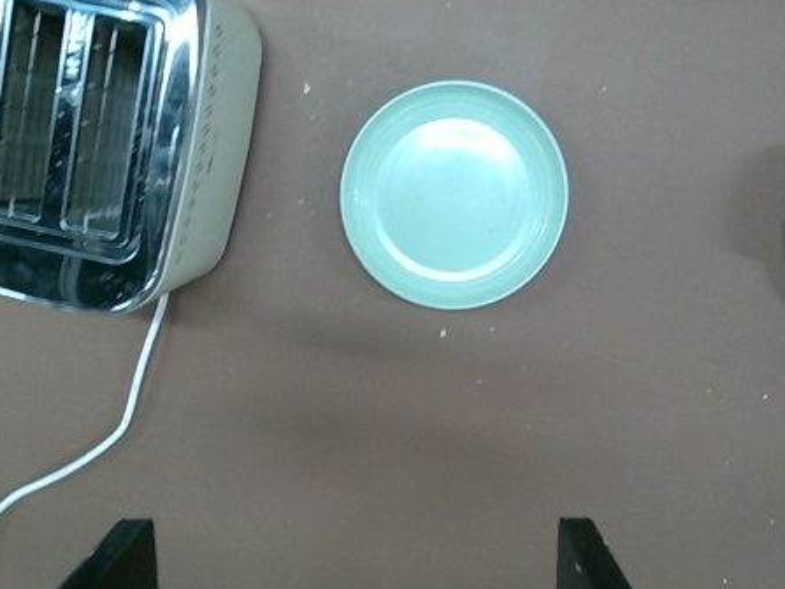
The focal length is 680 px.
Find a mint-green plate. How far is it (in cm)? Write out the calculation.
Position in the image: (453, 174)
Endpoints: (341, 195), (568, 195)
Apparent size = 568 - 341 = 227 px
Real size ≈ 19.8 cm
Depth = focal length × real size / apparent size = 680 × 19.8 / 227 = 59.3 cm
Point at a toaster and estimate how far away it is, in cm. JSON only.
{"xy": [106, 72], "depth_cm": 44.6}
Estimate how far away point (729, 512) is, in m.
0.66
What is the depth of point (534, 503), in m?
0.66
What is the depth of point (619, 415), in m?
0.64
